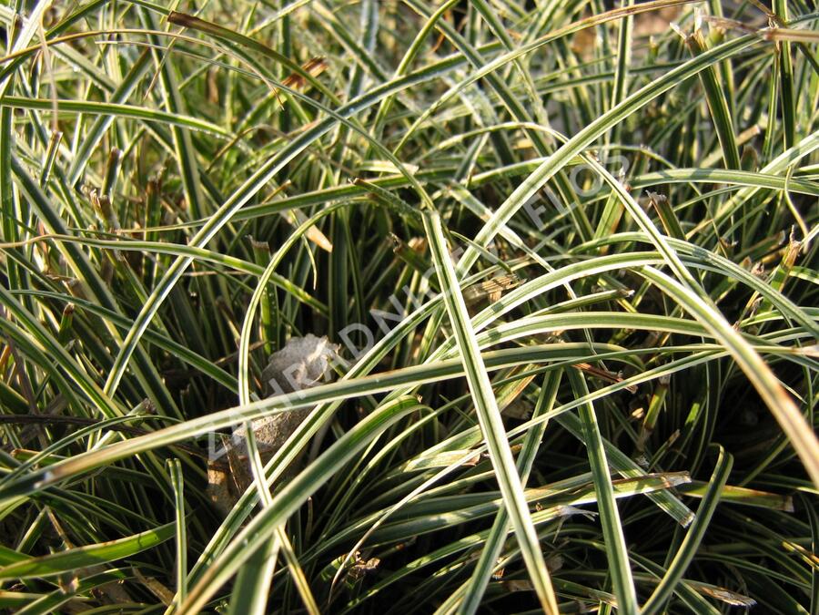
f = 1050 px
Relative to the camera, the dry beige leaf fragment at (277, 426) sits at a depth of 0.261 m.
